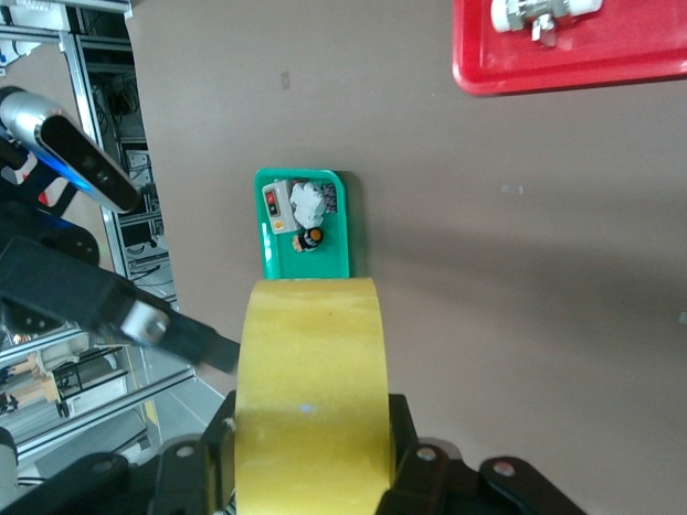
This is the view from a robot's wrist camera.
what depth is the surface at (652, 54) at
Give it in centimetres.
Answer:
roughly 41.1 cm
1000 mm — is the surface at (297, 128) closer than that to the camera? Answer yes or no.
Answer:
yes
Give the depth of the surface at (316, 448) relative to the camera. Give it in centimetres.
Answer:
roughly 13.0 cm
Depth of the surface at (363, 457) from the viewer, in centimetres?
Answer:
roughly 12.9 cm
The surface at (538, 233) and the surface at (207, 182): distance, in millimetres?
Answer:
roughly 849 mm
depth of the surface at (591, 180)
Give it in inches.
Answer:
roughly 19.0 in
